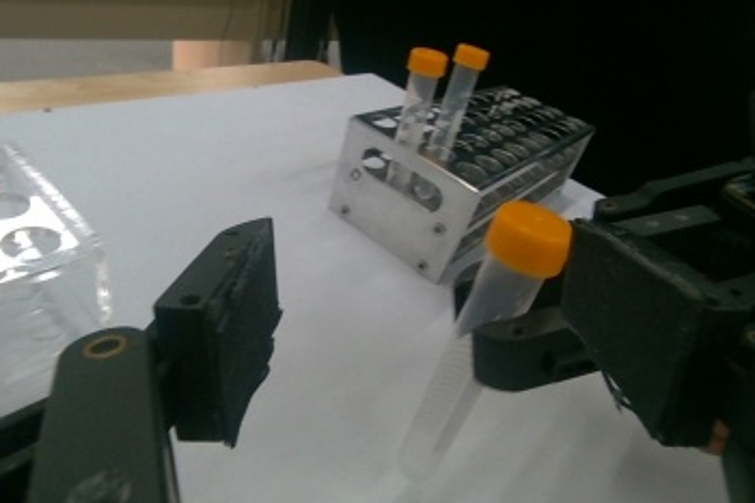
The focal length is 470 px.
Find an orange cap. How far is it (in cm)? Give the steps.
Position in the image: (527, 240)
Edge pixels: (492, 220), (565, 257)
Size in the image = √((565 − 492)² + (257 − 220)²) = 82 px
Actual size ≈ 2.0 cm
Depth = focal length × actual size ÷ size in the image = 470 × 2.0 ÷ 82 = 11.5 cm
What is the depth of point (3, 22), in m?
1.223
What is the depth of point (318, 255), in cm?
30.2
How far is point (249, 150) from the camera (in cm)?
38.8
